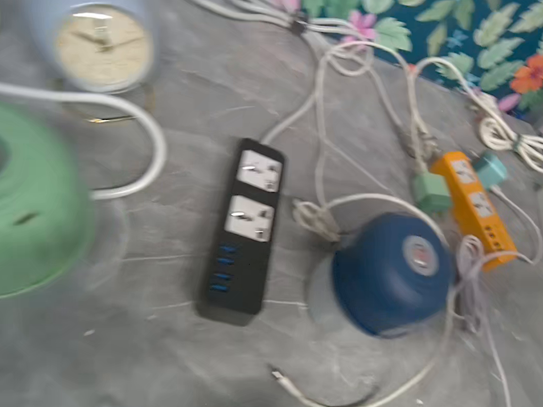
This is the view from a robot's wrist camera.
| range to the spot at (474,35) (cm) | 54.7 |
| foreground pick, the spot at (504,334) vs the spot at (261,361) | spot at (261,361) |
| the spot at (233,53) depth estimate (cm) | 43.4 |
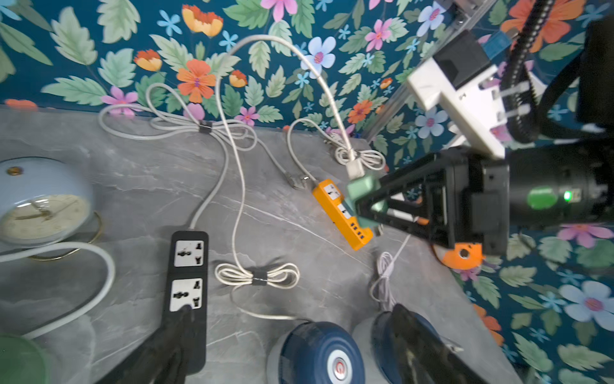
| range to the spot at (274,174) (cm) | 48.2 |
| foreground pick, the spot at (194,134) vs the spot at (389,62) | spot at (194,134) |
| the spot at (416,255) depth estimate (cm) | 55.5 |
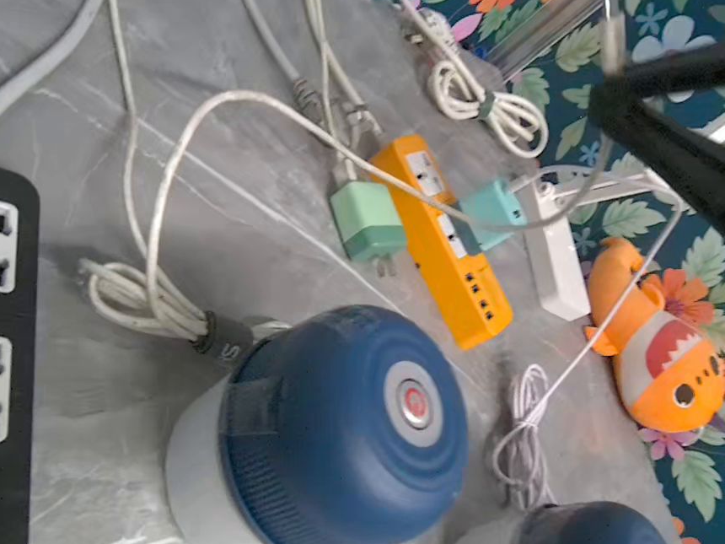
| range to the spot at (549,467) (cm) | 46.0 |
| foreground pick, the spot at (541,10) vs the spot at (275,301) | spot at (275,301) |
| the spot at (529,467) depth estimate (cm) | 42.3 |
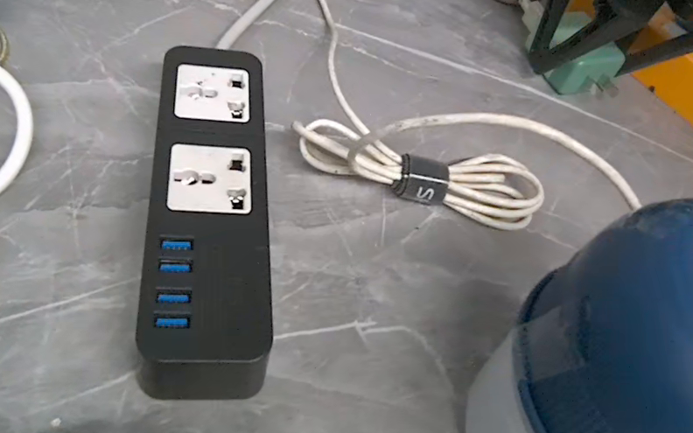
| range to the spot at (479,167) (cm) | 31.5 |
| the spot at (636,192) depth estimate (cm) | 34.7 |
